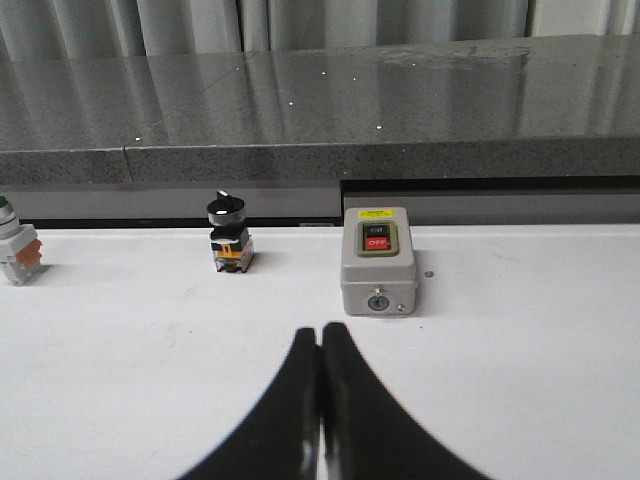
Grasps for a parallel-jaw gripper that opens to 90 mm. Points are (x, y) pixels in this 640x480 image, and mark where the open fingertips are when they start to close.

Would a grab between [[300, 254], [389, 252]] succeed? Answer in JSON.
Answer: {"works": false, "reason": "finger_hits_object"}

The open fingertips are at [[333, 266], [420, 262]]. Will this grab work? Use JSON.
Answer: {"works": true}

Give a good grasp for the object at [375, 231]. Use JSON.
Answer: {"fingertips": [[330, 263], [423, 263]]}

